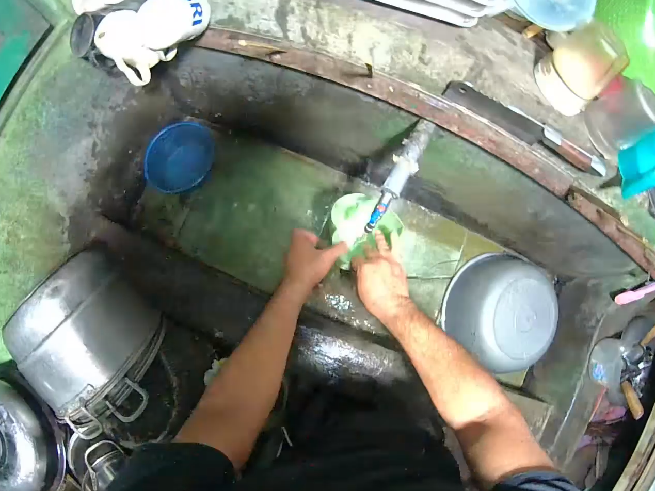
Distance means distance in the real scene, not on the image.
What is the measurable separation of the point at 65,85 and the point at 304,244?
0.581 metres

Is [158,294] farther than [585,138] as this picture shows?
Yes

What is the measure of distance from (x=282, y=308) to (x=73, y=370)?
367 millimetres

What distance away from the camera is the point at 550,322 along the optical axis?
69.2 cm

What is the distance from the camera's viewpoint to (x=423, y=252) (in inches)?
34.91

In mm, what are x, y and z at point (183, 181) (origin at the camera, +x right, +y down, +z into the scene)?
(-409, -185, 836)

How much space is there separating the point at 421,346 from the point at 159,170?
799mm

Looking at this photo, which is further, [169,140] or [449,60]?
[169,140]

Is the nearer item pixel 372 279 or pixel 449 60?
pixel 449 60

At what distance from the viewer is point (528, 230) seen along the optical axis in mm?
708

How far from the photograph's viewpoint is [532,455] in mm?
221

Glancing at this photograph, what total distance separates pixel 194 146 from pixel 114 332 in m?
0.585

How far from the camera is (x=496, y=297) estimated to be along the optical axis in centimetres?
71.9

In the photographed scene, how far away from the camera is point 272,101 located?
0.666m

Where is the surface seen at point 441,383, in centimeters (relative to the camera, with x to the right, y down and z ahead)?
(15.1, 18.1, 37.3)

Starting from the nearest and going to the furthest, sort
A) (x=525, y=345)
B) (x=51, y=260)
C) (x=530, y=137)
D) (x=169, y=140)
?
1. (x=530, y=137)
2. (x=51, y=260)
3. (x=525, y=345)
4. (x=169, y=140)

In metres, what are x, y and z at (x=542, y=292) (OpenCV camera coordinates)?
(0.568, 0.119, 0.698)

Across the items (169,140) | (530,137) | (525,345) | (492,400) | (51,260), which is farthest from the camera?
(169,140)

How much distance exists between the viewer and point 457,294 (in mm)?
832

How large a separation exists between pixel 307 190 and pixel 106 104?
58.7cm

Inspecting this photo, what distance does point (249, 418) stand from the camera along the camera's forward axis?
355mm

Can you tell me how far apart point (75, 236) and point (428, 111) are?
800 mm

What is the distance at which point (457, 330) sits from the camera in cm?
79.3
